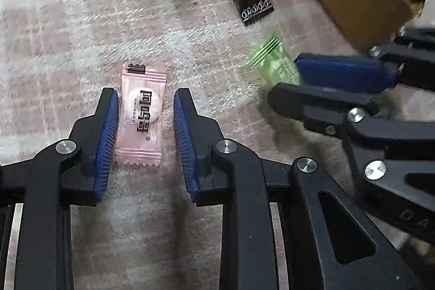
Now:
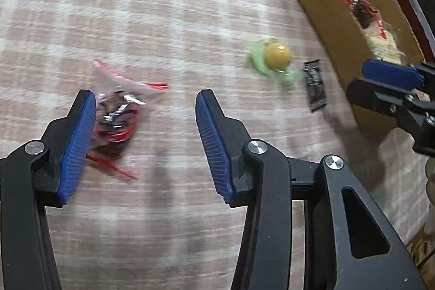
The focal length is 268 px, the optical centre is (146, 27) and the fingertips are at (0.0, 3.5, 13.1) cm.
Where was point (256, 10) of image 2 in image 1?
out of view
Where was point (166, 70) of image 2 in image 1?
out of view
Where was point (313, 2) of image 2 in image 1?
out of view
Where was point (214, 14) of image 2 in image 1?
out of view
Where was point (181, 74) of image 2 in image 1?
out of view
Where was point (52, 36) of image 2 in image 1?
out of view
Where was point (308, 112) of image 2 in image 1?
[238, 28]
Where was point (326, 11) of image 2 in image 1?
out of view
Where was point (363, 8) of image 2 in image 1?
out of view
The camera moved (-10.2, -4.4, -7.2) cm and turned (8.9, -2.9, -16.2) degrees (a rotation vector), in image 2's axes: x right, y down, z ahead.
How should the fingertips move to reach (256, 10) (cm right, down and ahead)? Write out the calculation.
Same point in image 1: out of view, so can't triangulate
Estimated depth ≈ 26.4 cm
Right of the camera ≈ 11.6 cm
Down from the camera ≈ -1.7 cm
From the fingertips = (right, down, depth) − fingertips = (11.6, -1.7, 26.4) − (0.0, 3.5, 13.1) = (11.6, -5.2, 13.3) cm
Between the fingers? no
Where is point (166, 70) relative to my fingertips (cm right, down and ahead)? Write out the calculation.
Same point in image 1: out of view, so can't triangulate
Estimated depth ≈ 20.9 cm
Right of the camera = (x − centre x) × depth ÷ focal length = (166 − 146) × 20.9 ÷ 268 = 1.6 cm
Down from the camera = (y − centre y) × depth ÷ focal length = (70 − 27) × 20.9 ÷ 268 = 3.4 cm
From the fingertips = (right, down, depth) − fingertips = (1.6, 3.4, 20.9) − (0.0, 3.5, 13.1) = (1.6, -0.1, 7.8) cm
Between the fingers? no
